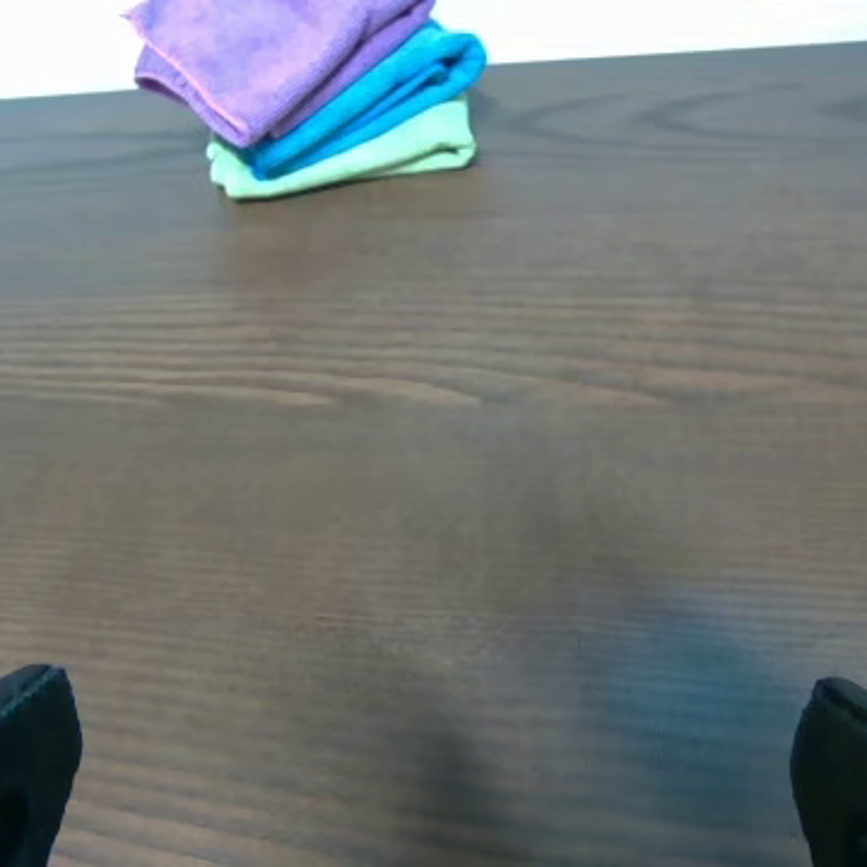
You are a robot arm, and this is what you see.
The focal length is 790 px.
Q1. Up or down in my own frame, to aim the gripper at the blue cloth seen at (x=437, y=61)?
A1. up

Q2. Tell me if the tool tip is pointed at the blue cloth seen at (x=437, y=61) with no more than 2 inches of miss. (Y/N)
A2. N

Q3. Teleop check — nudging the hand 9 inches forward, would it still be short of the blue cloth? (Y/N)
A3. Y

